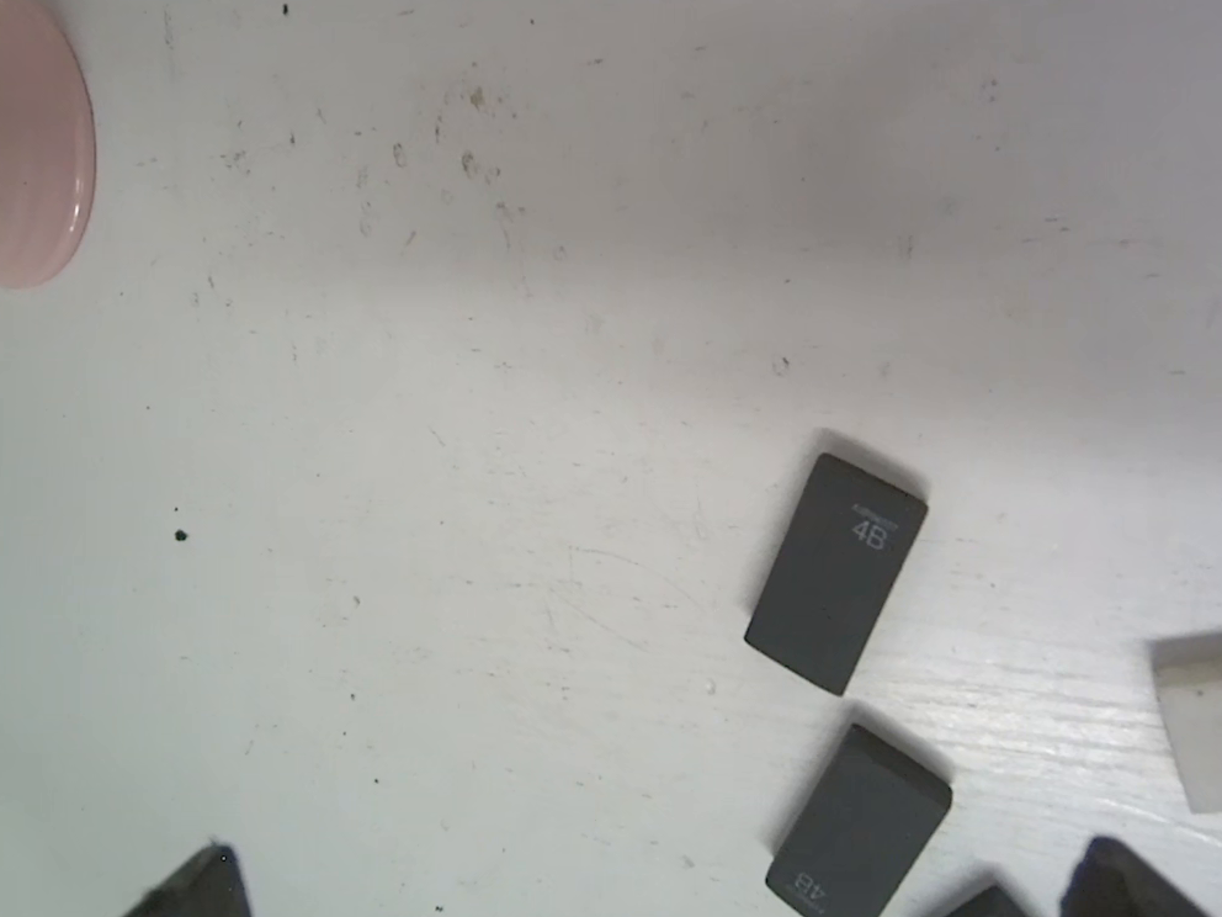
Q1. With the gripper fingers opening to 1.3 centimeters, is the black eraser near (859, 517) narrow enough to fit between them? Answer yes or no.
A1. no

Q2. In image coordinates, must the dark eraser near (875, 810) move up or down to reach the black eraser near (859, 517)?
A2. up

